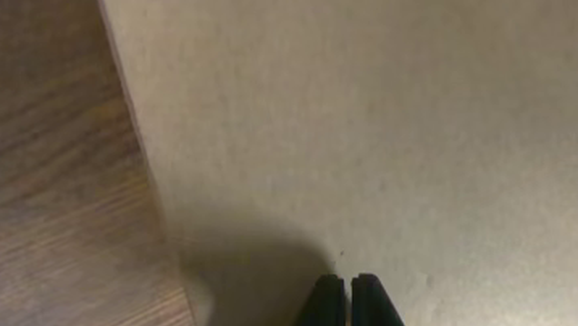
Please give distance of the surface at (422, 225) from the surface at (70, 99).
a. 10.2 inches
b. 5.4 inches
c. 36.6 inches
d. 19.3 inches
b
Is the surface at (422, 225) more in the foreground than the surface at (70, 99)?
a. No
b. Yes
b
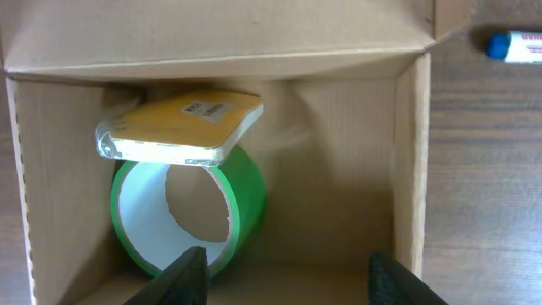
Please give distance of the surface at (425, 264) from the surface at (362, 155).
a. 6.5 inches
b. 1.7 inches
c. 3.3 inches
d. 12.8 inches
c
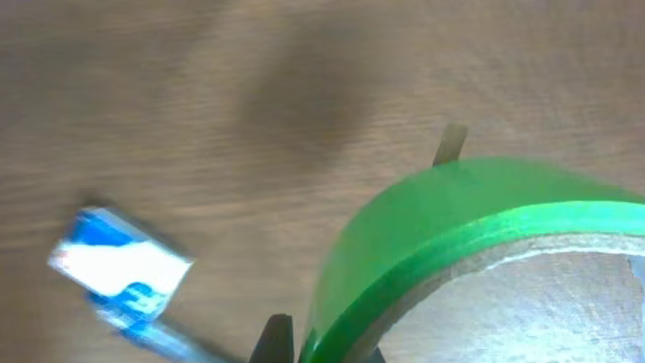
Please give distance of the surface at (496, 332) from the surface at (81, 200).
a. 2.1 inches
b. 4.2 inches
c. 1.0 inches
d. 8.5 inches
d
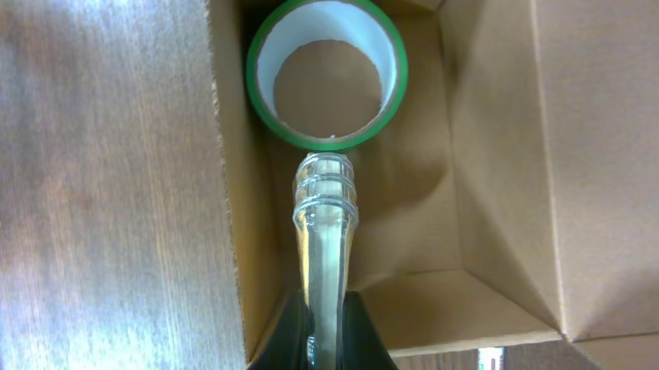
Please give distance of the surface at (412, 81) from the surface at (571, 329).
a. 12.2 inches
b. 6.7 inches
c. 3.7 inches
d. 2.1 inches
b
